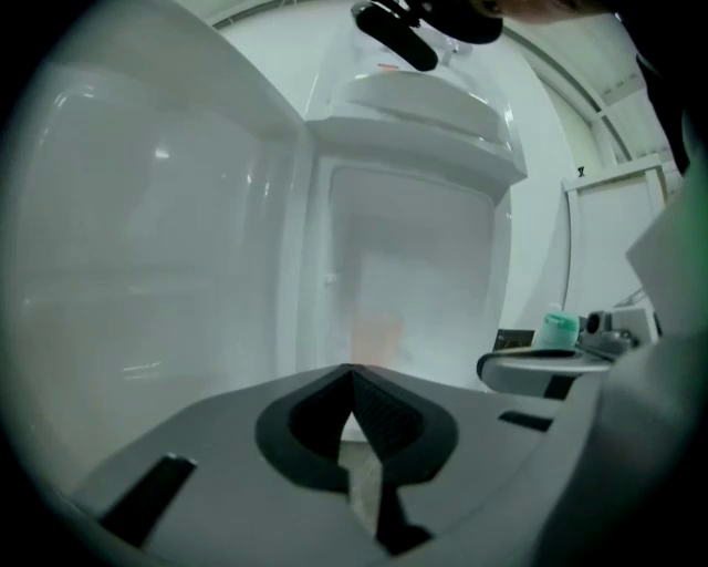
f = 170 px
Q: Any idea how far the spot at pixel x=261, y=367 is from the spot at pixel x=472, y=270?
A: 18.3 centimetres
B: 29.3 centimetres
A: B: 29.3 centimetres
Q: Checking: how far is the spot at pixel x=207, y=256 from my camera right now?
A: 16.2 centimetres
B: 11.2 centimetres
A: B: 11.2 centimetres
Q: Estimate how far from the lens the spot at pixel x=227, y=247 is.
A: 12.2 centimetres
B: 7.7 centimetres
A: A: 12.2 centimetres
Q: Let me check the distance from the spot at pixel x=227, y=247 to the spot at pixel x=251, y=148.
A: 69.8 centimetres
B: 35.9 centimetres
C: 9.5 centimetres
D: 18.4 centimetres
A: C: 9.5 centimetres
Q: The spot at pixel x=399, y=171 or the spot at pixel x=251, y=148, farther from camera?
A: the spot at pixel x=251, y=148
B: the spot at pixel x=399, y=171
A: B: the spot at pixel x=399, y=171
